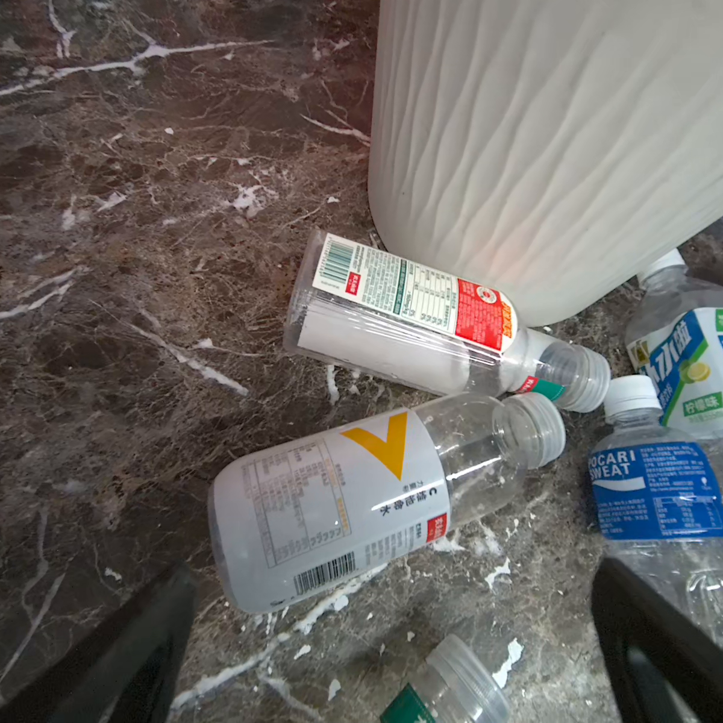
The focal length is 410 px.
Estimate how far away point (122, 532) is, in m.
0.218
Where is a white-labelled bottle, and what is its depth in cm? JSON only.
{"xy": [323, 505], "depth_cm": 17.4}
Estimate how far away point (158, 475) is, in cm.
23.1
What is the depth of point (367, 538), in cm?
17.9
